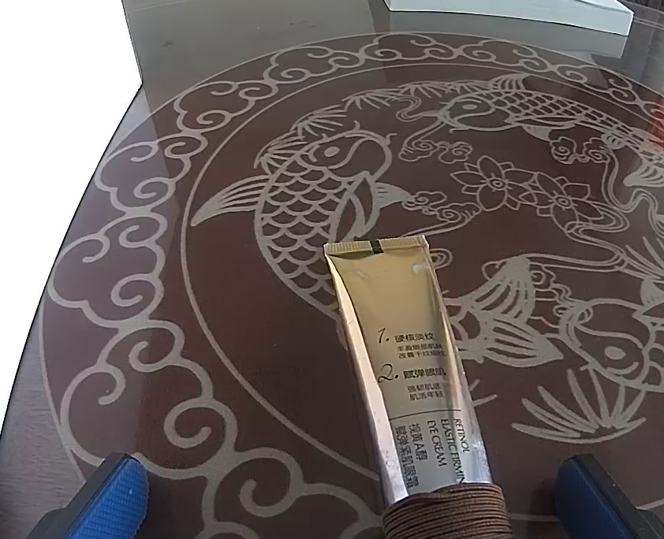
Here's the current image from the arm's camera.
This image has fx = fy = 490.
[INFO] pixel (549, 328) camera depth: 5.9 inches
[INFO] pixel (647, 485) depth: 4.4 inches
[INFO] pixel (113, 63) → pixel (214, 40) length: 4.0 inches
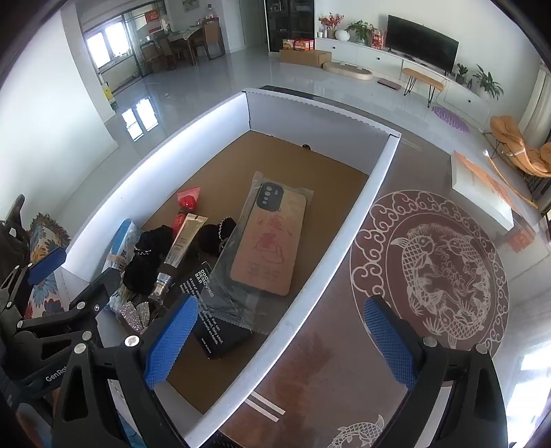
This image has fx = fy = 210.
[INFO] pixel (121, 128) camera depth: 79.3 inches
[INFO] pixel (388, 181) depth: 14.1 inches
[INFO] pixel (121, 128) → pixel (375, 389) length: 132.3 inches
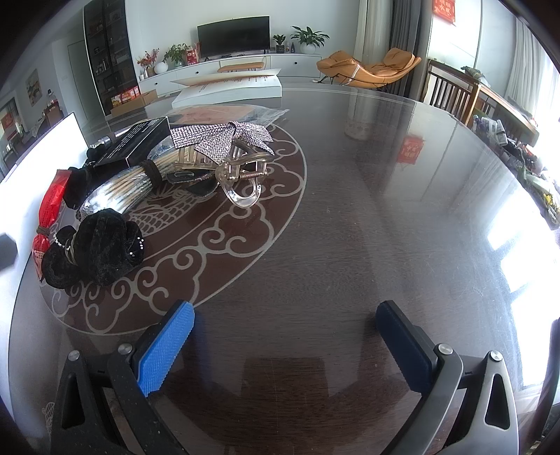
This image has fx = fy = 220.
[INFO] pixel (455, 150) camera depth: 10.0 inches
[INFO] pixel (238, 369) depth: 3.9 inches
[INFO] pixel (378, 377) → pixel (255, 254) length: 4.3 inches
